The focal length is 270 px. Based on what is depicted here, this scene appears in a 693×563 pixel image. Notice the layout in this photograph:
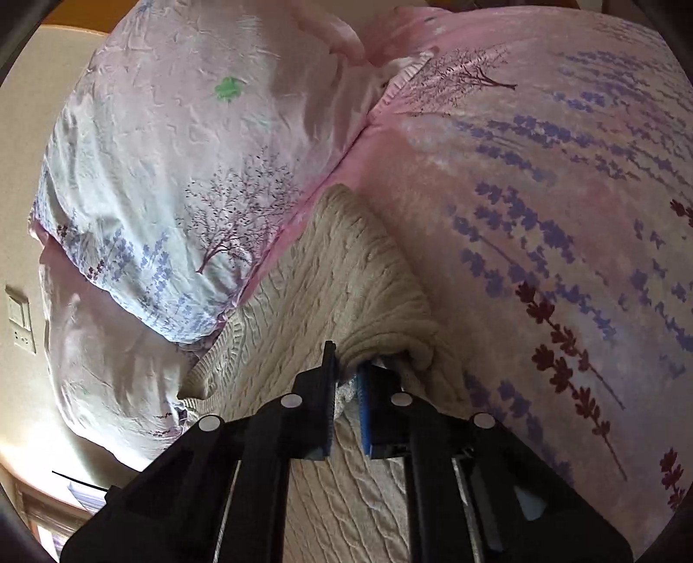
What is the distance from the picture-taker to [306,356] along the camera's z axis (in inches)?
6.32

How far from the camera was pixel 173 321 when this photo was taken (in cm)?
27.1

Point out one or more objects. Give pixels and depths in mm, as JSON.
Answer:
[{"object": "bed", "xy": [541, 195], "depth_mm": 92}]

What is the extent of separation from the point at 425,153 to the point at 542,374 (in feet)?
0.481

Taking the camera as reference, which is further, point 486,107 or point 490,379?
point 486,107

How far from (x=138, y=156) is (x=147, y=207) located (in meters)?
0.050

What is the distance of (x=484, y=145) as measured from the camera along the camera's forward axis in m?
0.123

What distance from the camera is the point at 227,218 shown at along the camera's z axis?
0.721 feet

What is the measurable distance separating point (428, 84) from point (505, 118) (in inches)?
4.17

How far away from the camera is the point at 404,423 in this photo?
7.0 centimetres

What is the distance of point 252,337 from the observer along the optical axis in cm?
24.0

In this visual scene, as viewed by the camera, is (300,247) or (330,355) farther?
(300,247)

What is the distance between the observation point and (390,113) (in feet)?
0.673

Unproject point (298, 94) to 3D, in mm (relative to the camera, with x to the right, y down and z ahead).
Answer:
(-39, -155, 179)

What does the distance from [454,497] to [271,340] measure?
18.5 centimetres

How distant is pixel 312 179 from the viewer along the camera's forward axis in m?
0.227

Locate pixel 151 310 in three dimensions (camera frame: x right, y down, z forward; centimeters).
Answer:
(-23.0, 3.4, 25.3)

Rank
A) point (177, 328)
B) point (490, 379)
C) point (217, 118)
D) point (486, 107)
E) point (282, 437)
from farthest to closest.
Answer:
point (177, 328) > point (217, 118) > point (486, 107) > point (490, 379) > point (282, 437)
